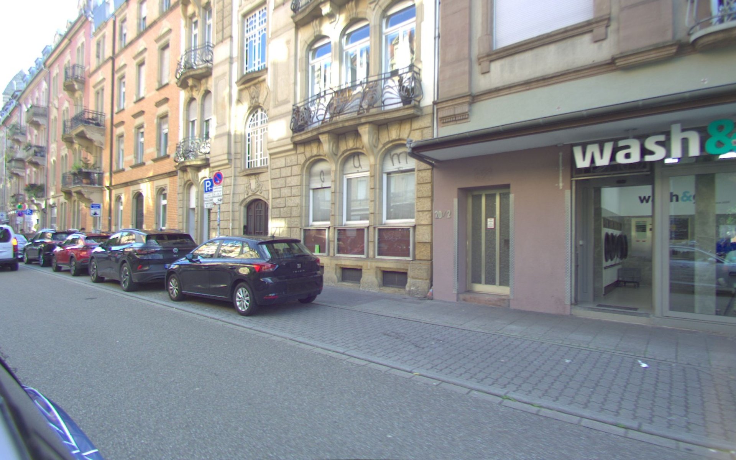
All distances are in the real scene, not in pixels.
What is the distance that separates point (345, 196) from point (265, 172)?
364cm

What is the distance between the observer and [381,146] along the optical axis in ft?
31.8

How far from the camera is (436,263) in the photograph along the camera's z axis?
8.36 meters

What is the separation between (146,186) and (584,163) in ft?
63.9

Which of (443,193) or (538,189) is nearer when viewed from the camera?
(538,189)

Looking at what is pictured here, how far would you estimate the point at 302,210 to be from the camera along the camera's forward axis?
38.0 ft

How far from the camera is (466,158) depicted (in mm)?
7966

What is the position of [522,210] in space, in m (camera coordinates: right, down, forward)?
(3.02, -0.33, 7.22)

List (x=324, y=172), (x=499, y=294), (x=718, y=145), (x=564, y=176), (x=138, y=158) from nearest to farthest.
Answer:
(x=718, y=145) < (x=564, y=176) < (x=499, y=294) < (x=324, y=172) < (x=138, y=158)

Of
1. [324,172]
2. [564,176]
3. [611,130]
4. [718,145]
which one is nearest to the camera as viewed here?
[718,145]

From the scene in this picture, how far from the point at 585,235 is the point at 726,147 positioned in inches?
98.8

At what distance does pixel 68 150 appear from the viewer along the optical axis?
89.8ft

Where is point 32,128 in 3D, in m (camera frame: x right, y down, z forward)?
(-30.31, -8.91, 35.12)

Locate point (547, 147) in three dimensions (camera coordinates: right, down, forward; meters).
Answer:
(3.37, -1.44, 6.98)

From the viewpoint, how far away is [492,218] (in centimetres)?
808

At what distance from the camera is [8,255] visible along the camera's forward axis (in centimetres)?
1523

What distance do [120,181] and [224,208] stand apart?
1140 centimetres

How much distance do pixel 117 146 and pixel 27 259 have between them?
7.44m

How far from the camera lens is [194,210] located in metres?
17.0

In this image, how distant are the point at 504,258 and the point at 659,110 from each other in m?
3.59

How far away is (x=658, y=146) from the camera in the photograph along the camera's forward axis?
5551 mm

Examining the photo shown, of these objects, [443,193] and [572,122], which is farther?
[443,193]

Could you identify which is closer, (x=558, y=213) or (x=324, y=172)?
(x=558, y=213)
